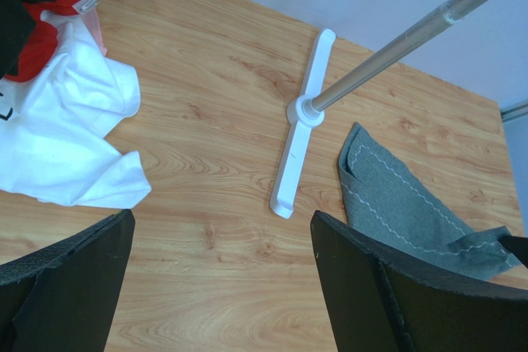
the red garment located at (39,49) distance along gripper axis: 209 millimetres
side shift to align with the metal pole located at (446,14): right 216 millimetres
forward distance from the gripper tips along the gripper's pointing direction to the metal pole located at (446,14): 239 millimetres
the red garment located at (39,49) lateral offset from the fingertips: left 180 millimetres
